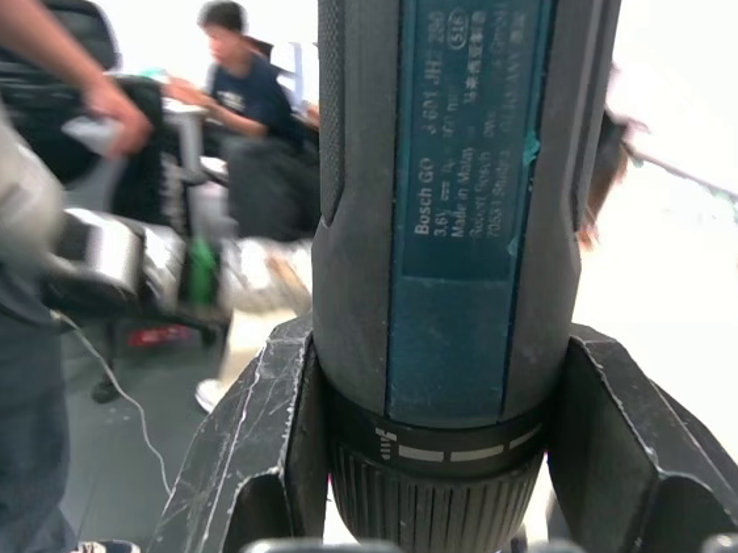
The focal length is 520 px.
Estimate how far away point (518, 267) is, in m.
0.062
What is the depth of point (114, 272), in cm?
29.2
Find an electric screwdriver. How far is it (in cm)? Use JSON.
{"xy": [465, 66], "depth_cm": 5.5}
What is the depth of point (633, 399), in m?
0.064
